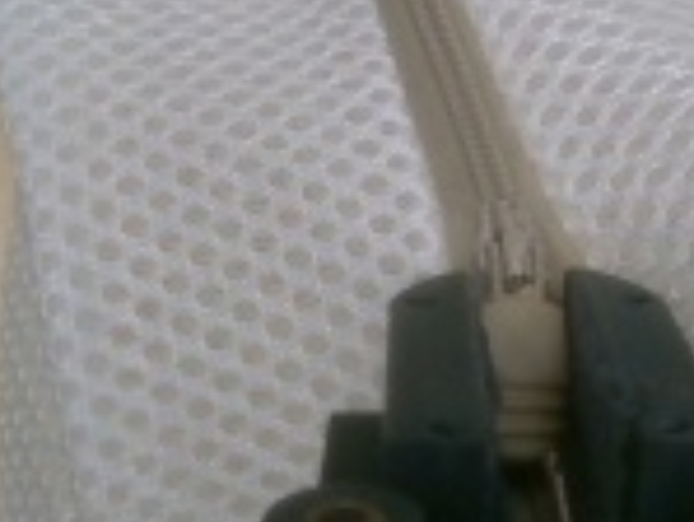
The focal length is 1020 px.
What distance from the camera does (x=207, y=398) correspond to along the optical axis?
0.337 ft

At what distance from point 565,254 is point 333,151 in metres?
0.031

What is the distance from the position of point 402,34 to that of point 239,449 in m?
0.056

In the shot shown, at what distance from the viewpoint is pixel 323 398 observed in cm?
10.1

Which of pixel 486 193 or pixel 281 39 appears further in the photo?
pixel 281 39

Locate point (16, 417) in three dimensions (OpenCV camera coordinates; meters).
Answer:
(-0.038, 0.018, 0.121)

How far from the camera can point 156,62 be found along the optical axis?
129 millimetres

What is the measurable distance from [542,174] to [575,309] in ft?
0.077

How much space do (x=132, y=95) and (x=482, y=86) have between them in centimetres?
4.2

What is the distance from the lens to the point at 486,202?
0.105 metres

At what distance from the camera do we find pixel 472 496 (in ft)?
0.238

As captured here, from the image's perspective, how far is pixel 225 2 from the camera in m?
0.137

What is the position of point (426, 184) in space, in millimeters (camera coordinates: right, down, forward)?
(9, -8, 111)

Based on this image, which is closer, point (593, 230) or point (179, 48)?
point (593, 230)

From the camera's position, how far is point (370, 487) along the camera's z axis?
0.071m

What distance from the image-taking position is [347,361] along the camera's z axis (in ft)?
0.334

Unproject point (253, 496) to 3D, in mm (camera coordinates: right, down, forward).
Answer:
(-9, 23, 99)

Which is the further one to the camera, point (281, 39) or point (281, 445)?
point (281, 39)

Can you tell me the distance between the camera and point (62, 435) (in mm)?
106
